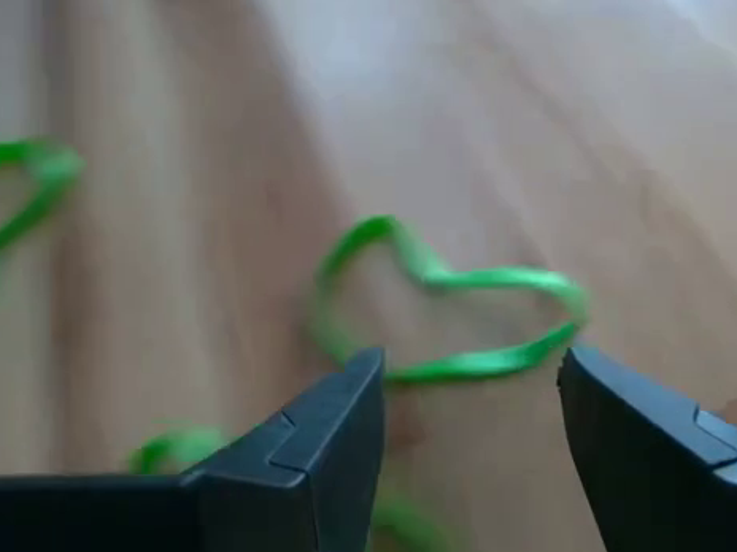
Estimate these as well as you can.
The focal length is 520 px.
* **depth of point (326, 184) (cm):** 16
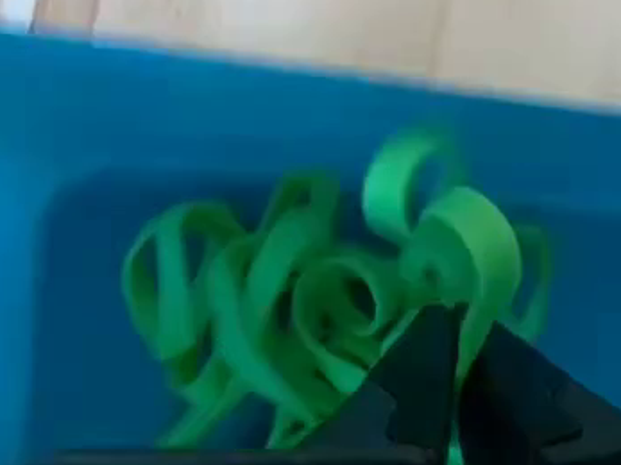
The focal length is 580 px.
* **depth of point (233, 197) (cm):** 13
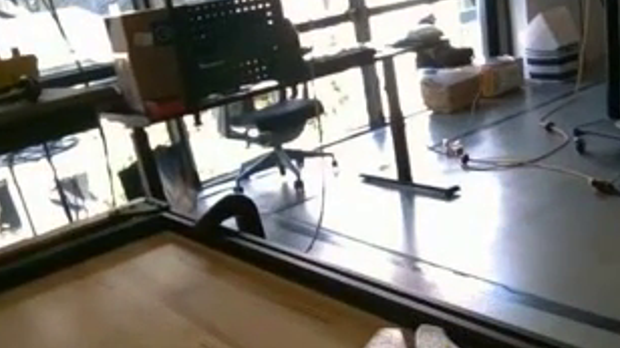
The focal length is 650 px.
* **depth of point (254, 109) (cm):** 371
